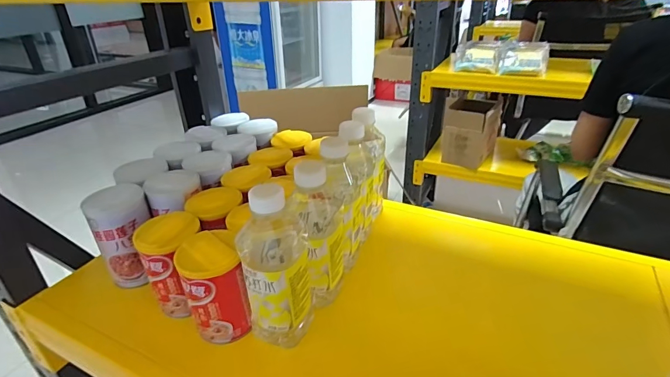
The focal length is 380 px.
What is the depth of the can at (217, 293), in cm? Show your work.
Edges: (200, 232), (229, 342)
True size ≈ 11.8 cm
Apparent size = √((229 − 200)² + (342 − 232)²) = 114 px
Distance = focal length × true size / apparent size = 380 × 11.8 / 114 = 39.3 cm
